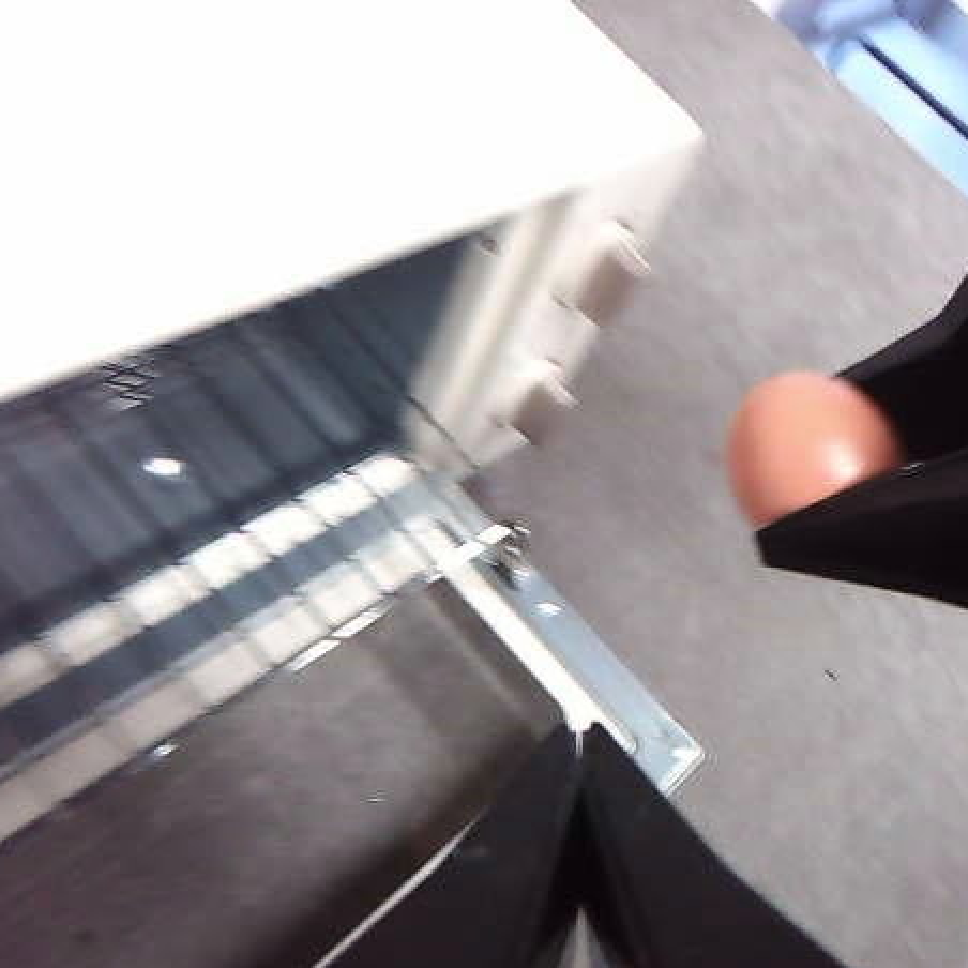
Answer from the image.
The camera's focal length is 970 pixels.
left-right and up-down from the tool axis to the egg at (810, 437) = Right by 0.053 metres, up by 0.008 metres
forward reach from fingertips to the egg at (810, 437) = 0.115 metres
